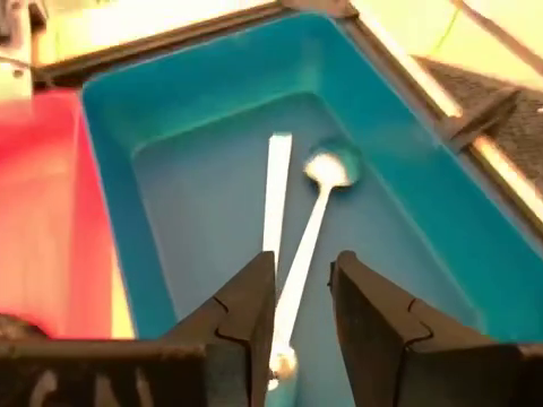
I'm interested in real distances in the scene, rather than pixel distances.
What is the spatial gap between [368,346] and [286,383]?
14.7 cm

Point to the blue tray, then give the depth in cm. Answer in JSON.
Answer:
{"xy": [444, 226], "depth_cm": 22.3}

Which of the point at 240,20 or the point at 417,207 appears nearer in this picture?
the point at 417,207

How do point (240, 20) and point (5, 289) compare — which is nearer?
point (5, 289)

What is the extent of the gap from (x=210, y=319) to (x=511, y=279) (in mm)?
178

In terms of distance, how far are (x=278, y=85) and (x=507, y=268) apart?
218 millimetres

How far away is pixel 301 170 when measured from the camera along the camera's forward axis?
28.0 centimetres

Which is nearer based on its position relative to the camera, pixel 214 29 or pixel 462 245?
pixel 462 245

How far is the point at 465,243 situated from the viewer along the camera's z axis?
0.209 metres

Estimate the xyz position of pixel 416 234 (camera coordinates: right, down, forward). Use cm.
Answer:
(9.7, 2.1, 24.7)

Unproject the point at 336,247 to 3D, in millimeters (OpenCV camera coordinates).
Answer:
(43, 29, 247)

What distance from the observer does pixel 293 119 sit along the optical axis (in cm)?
30.7

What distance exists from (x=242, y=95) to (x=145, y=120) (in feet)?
0.268

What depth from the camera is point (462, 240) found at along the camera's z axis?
211 millimetres

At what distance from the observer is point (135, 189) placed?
0.266 m

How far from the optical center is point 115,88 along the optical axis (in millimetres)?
254

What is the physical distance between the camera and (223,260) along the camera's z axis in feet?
0.803

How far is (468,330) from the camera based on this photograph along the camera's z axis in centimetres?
6.3
